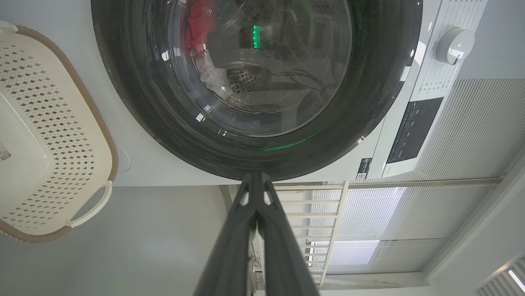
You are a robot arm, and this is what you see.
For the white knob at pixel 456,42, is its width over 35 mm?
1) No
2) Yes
2)
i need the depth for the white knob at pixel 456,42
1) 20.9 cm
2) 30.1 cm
2)
